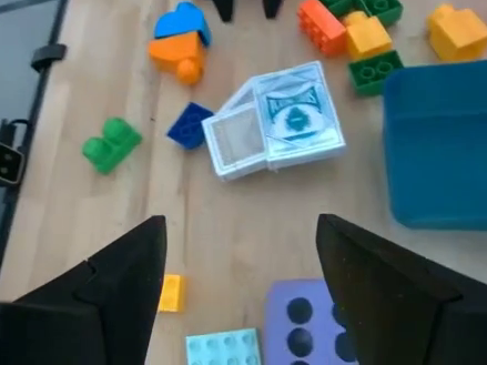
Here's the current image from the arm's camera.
In a horizontally flipped copy of this photo, which side would the yellow brick @ x=173, y=283 be on compared with the green brick @ x=371, y=70, left or right? Answer: Right
If every pixel's y were replaced by height minus y, which side would the green brick @ x=371, y=70 land on, left or right? Answer: Right
